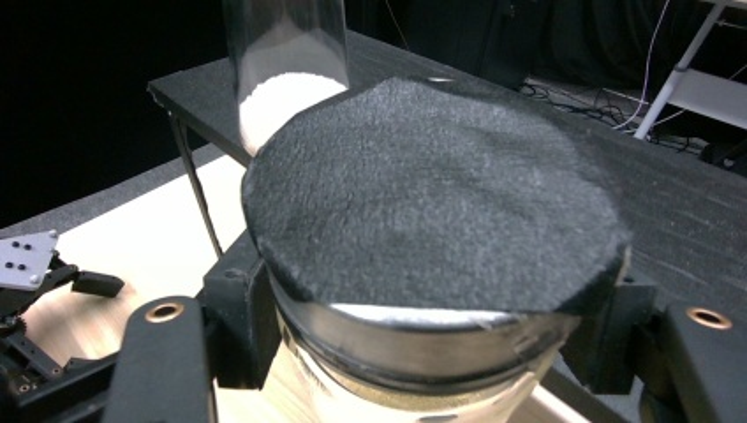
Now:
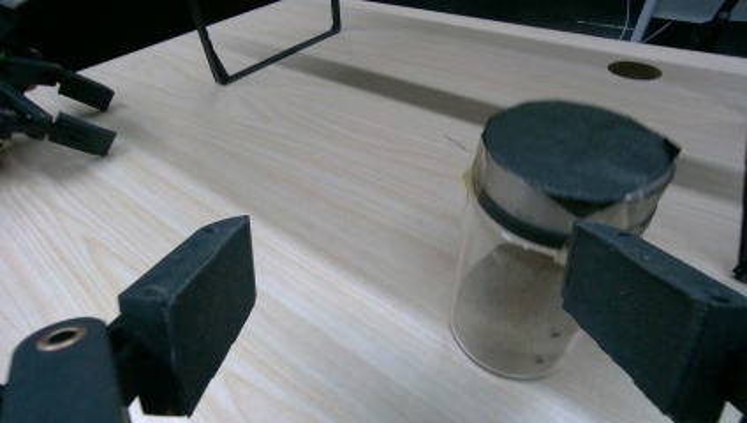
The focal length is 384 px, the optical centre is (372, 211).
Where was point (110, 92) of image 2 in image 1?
[120, 284]
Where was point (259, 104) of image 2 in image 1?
hidden
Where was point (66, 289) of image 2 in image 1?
out of view
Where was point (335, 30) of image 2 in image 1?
hidden
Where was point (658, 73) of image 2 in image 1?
hidden
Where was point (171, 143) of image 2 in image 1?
hidden
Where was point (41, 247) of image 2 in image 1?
out of view
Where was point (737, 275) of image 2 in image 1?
out of view
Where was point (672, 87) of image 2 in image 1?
hidden
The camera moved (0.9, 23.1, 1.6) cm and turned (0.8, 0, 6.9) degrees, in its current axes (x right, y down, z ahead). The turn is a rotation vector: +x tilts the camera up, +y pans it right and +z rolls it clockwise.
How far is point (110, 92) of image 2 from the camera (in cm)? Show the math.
Match in image 1: (120, 284)
Lens distortion: small
Without the rotation = (120, 284) rotated by (-0.8, 0, -6.9) degrees = (130, 319)
Parallax in y = 319 − 92 = 227 px
Pixels from centre = 319 − 211 = 108 px
Depth = (focal length × move down − pixels from centre × move ahead) ÷ parallax = (384 × 23.1 − 108 × 1.6) ÷ 227 = (8870.4 − 172.8) ÷ 227 = 8697.6 ÷ 227 = 38.3 cm
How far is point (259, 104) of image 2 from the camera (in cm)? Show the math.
Match in image 1: hidden, so can't triangulate
Depth ≈ 37.6 cm
